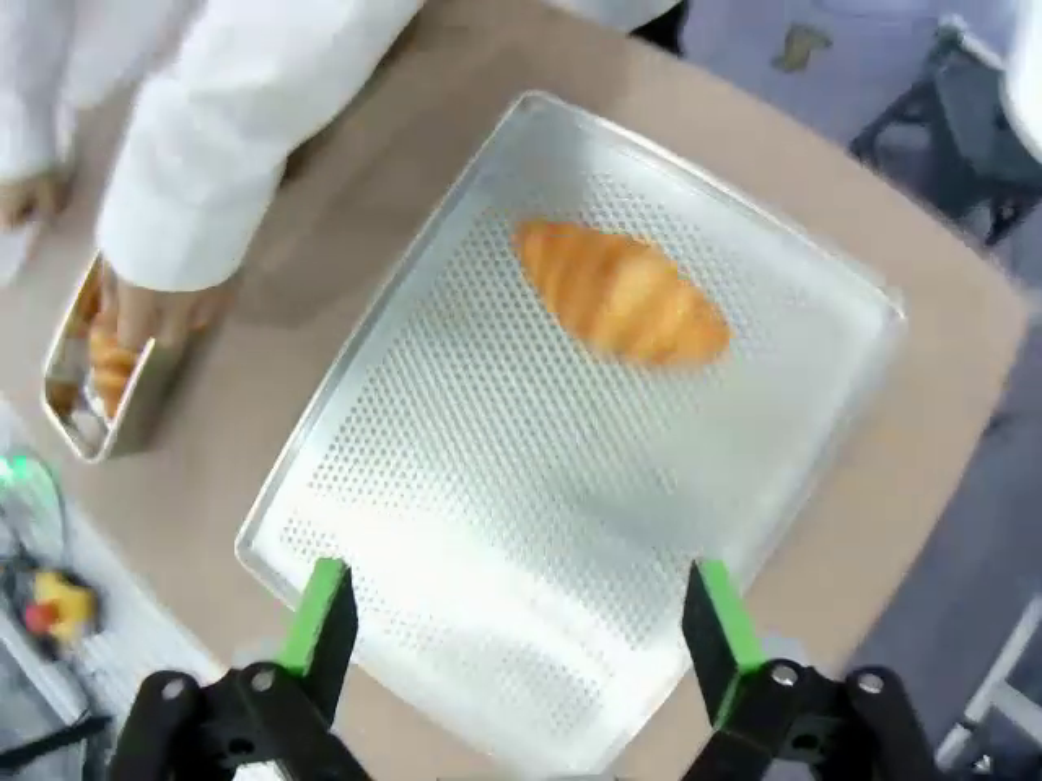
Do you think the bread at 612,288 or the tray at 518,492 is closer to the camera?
The bread is closest.
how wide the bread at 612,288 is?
Somewhere near 6.8 cm.
